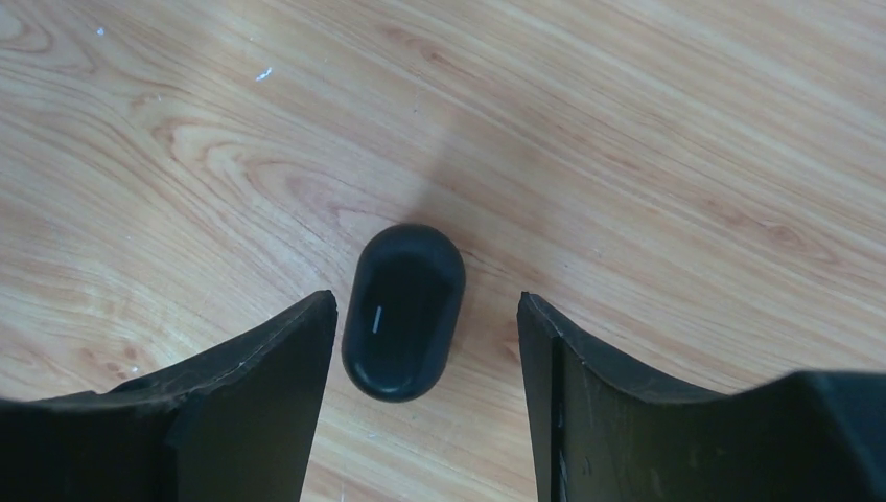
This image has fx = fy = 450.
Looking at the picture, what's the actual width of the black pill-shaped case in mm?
37

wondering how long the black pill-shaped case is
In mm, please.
64

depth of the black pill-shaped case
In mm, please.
153

